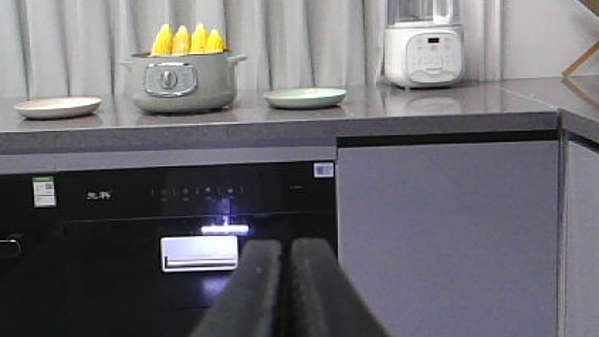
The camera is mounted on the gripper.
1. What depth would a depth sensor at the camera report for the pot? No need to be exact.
About 1.6 m.
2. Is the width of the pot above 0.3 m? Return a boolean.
False
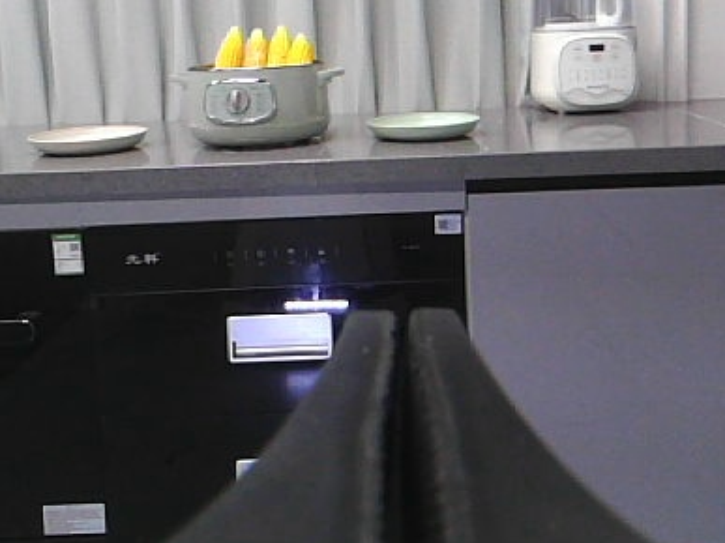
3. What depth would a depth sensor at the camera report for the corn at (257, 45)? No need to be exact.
About 1.7 m.
